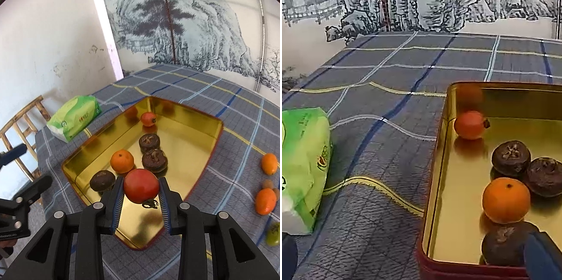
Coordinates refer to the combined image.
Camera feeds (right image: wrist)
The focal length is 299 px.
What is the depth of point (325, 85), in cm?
49.8
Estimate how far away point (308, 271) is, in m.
0.179
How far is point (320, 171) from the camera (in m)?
0.262
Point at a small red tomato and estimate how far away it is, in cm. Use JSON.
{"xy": [470, 125], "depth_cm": 30.8}
